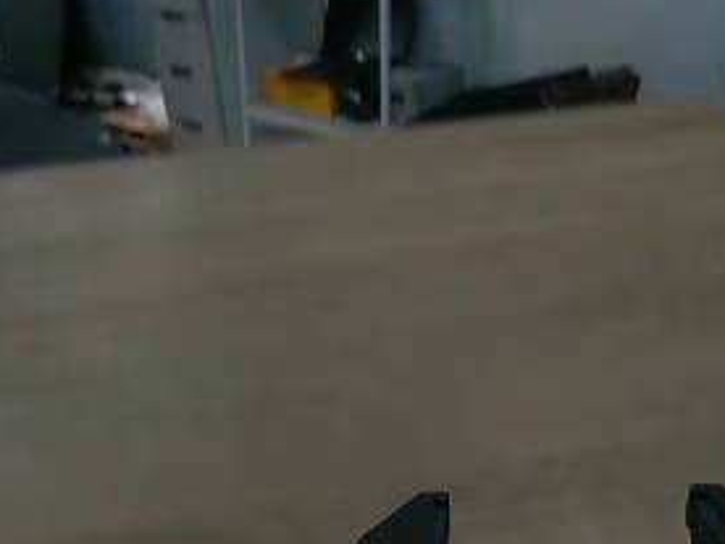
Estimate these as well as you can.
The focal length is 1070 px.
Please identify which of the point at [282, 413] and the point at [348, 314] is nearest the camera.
point at [282, 413]
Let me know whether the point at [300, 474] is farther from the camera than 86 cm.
No.
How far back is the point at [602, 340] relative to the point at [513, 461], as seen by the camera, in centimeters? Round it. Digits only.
7
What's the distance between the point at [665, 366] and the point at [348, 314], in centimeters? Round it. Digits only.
14
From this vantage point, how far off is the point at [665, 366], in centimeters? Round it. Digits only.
38
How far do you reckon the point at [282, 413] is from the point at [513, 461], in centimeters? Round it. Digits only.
9
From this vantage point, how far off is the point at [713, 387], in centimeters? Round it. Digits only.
37
